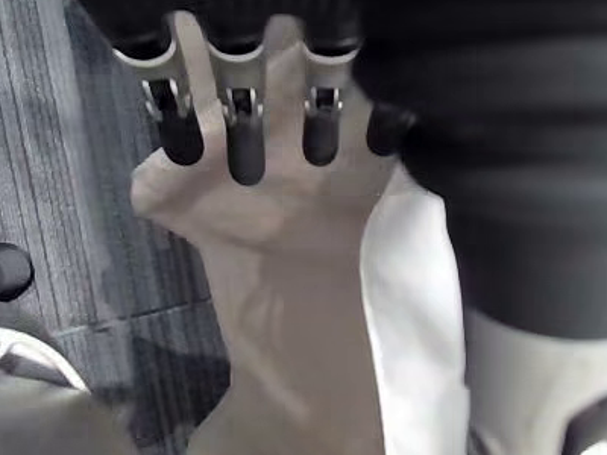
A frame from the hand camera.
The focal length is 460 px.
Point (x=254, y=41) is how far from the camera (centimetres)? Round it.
10 centimetres
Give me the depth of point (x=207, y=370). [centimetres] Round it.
60 centimetres
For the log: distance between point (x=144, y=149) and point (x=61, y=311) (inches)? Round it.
8 inches
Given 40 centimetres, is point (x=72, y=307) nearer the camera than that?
no
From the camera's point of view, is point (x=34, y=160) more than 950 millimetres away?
no
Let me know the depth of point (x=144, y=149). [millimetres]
568 millimetres
